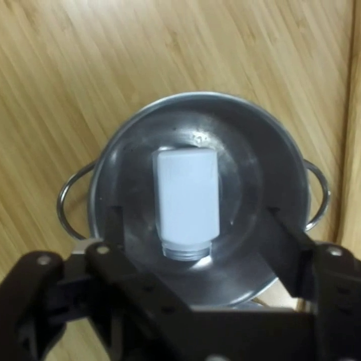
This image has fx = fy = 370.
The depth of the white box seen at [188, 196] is 8in.
